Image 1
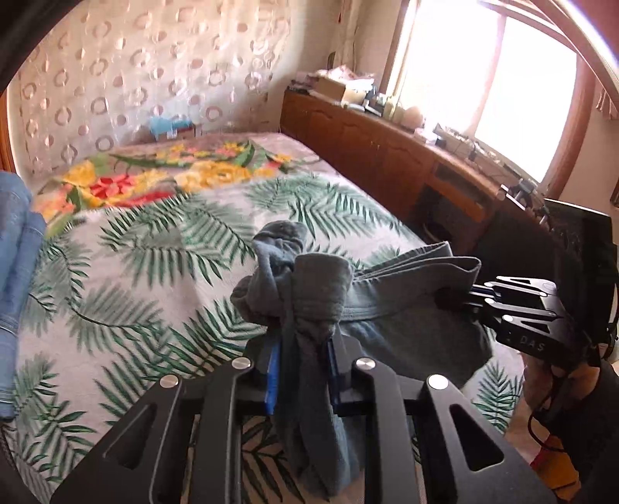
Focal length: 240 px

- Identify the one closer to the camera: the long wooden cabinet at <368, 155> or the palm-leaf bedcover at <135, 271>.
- The palm-leaf bedcover, I think.
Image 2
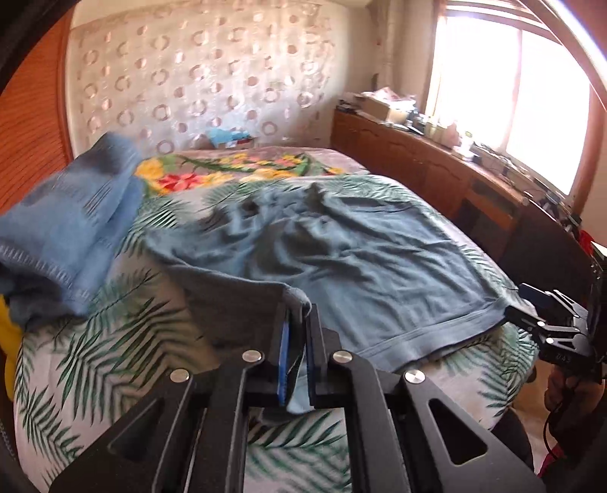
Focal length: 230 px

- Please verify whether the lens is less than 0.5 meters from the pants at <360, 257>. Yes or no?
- Yes.
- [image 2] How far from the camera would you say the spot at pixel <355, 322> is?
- 0.195 meters, roughly.
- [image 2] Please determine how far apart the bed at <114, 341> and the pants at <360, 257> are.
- My estimate is 0.266 meters.
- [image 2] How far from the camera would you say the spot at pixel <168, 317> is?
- About 0.179 meters from the camera.
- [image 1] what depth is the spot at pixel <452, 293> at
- 0.168 meters.
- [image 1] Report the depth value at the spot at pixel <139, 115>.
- I'd say 1.199 meters.
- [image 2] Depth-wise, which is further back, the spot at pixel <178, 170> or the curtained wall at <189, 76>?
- The curtained wall at <189, 76> lies farther out.
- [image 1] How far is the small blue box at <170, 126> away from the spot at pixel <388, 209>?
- 1.626 meters
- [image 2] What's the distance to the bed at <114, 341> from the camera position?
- Roughly 0.149 meters.
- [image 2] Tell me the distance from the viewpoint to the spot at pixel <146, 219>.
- The depth is 0.286 meters.
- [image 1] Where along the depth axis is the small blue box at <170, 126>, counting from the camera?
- About 1.337 meters from the camera.
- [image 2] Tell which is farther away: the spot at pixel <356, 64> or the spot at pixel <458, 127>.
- The spot at pixel <356, 64> is the more distant one.
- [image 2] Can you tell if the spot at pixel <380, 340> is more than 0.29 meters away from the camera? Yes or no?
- No.
